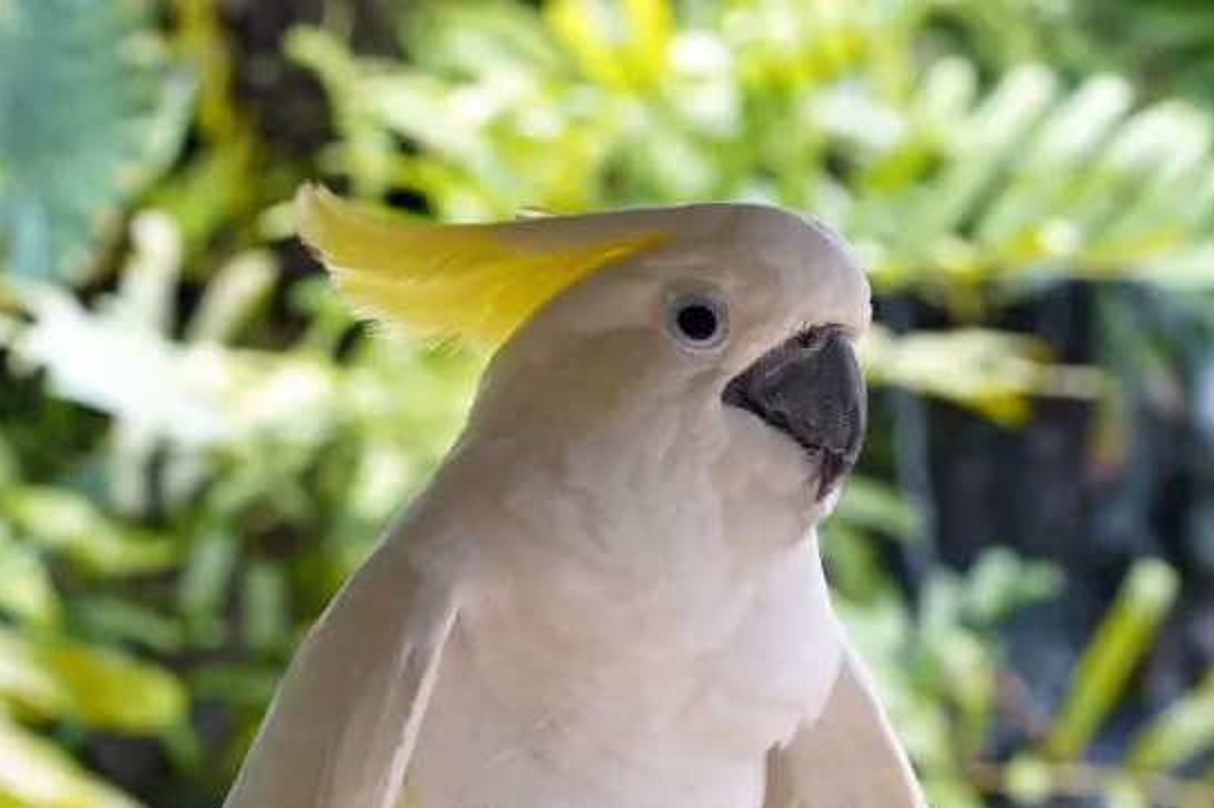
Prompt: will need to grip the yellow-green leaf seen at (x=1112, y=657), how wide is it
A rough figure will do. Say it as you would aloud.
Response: Two centimetres

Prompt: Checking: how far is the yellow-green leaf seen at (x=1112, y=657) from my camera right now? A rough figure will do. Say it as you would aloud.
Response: One hundred fifteen centimetres

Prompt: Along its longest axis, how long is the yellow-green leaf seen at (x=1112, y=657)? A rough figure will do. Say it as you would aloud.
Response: Nine centimetres

